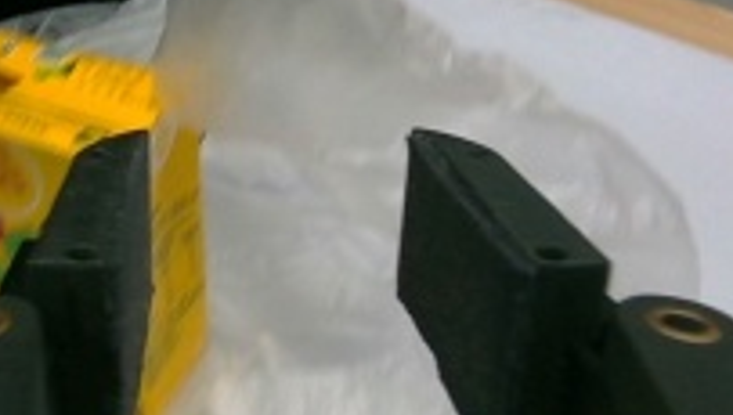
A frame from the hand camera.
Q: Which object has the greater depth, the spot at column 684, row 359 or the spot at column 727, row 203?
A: spot at column 727, row 203
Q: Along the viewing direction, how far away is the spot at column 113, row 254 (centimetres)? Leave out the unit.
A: 7.1
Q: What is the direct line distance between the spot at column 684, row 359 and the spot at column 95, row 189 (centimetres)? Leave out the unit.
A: 5.8
